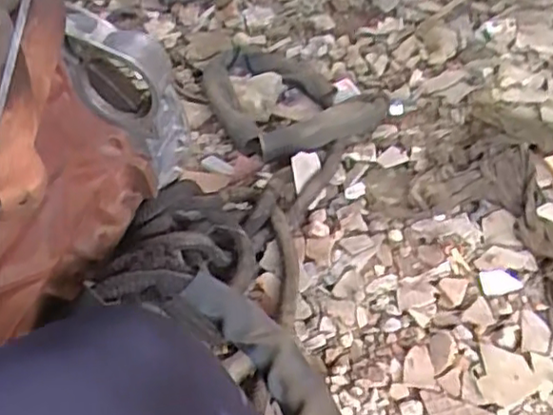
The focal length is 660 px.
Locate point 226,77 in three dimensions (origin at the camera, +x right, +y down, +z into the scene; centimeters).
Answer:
(-9.7, -24.9, 125.8)

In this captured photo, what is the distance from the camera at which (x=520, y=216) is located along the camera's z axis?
3.292ft

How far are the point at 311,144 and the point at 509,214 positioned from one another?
0.347m

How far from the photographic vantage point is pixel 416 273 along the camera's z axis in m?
0.963

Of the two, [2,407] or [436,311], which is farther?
[436,311]

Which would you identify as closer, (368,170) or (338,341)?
(338,341)

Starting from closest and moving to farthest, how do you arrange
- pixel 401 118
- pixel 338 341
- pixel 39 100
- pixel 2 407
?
pixel 2 407
pixel 39 100
pixel 338 341
pixel 401 118

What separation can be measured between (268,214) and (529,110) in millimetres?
542

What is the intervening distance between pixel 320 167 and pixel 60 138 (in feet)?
1.520

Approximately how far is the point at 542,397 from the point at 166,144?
1.827ft

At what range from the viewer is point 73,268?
73.3 cm

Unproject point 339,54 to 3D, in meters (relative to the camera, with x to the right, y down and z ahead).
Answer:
(0.132, -0.321, 1.381)

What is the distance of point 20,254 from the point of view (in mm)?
682

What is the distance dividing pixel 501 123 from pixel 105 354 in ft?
3.414

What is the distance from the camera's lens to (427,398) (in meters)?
0.810

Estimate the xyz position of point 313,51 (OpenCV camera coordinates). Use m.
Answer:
(0.079, -0.332, 1.402)

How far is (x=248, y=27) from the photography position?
1.522 metres

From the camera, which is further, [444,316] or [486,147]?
[486,147]

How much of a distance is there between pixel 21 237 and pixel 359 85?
0.816 metres

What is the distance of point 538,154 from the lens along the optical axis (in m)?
1.091

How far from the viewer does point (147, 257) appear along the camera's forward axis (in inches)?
29.17

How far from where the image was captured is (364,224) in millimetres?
1047

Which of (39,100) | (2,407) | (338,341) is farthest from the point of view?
(338,341)
